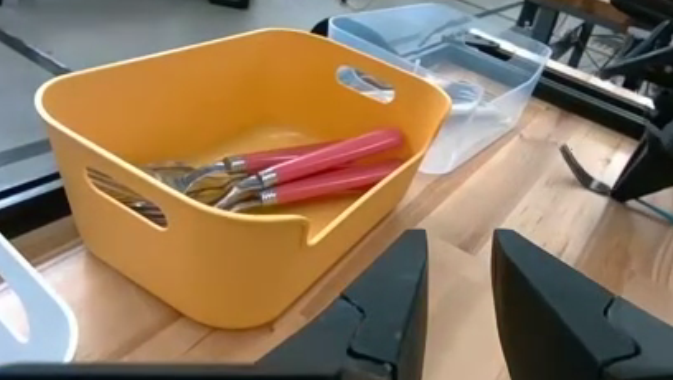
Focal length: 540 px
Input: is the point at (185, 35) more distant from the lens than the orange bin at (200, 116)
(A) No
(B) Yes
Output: B
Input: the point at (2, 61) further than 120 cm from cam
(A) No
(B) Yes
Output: B
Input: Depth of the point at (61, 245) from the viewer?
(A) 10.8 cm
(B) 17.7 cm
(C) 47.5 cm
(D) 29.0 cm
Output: D
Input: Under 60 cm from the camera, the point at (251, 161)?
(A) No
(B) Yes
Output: B
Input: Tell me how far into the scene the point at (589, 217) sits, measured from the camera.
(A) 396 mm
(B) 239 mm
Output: A
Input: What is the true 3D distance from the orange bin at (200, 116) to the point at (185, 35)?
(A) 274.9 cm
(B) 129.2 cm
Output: A
